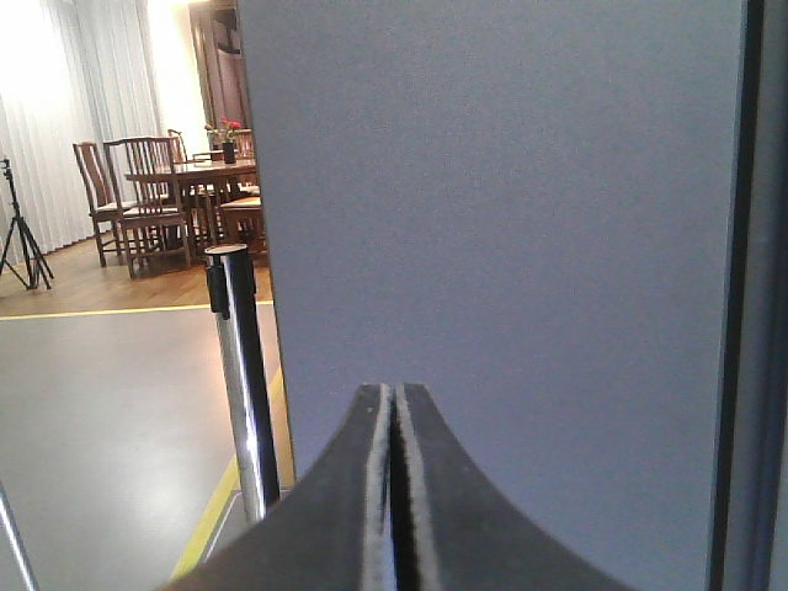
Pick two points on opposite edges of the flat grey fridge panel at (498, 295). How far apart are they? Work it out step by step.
Real size ~ 36.0 cm
Opposite edges: (276, 295), (724, 295)
Size in pixels = 724 - 276 = 448 px
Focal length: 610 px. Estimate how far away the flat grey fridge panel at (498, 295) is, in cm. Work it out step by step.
Distance from the camera = focal length * real size / size in pixels = 610 * 36.0 / 448 = 49.0 cm
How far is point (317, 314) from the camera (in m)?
0.512
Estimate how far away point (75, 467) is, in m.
2.167
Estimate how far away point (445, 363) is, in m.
0.522
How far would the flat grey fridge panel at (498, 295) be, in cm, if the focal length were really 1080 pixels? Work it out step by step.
Distance from the camera = focal length * real size / size in pixels = 1080 * 36.0 / 448 = 86.8 cm
